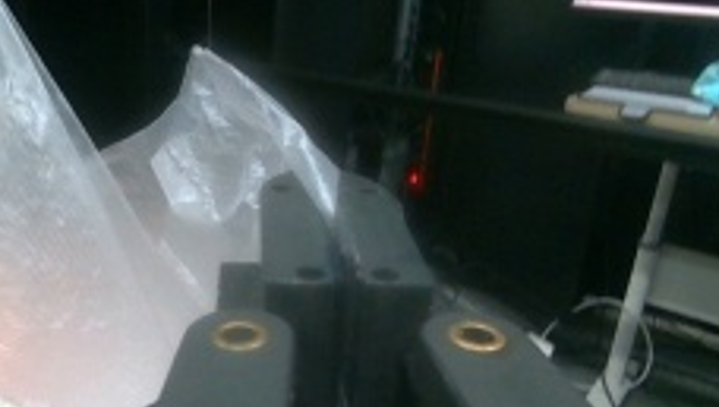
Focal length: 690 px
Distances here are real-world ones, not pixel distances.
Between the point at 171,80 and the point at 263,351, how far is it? ~1.53 m.
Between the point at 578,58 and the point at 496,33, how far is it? ~0.23 m.
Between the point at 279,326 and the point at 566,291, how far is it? ~1.79 m.
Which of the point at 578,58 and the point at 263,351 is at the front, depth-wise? The point at 263,351.
